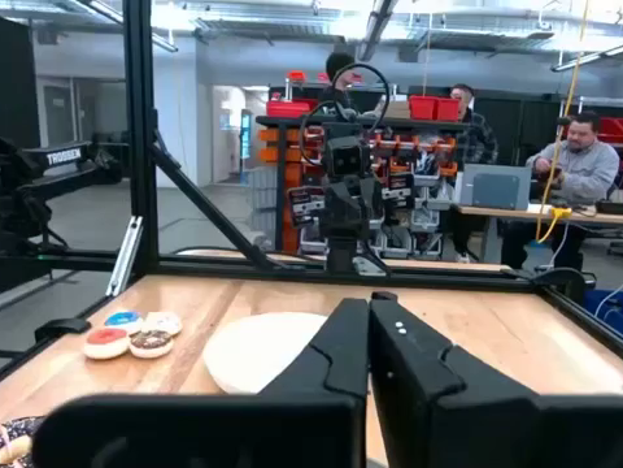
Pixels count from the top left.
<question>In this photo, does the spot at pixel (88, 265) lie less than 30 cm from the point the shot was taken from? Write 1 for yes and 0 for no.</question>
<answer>0</answer>
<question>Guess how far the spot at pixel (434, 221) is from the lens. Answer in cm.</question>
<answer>225.0 cm</answer>
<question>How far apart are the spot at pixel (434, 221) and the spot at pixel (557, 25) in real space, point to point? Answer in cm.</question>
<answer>325.8 cm</answer>
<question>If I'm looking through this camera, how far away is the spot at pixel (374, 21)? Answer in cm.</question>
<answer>435.8 cm</answer>
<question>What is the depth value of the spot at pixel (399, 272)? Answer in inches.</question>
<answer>31.9 in</answer>
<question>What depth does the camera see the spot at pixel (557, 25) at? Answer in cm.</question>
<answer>409.3 cm</answer>
